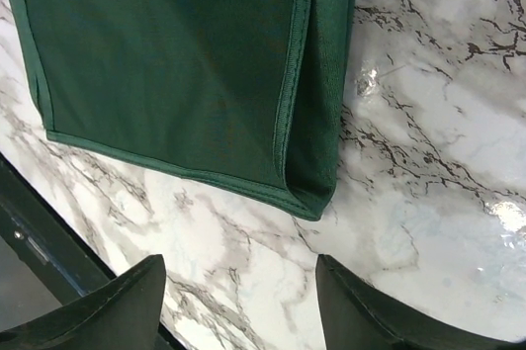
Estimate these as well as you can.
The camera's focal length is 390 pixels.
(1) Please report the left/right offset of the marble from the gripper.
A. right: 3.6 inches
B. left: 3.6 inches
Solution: A
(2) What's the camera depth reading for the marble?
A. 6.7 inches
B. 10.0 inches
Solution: A
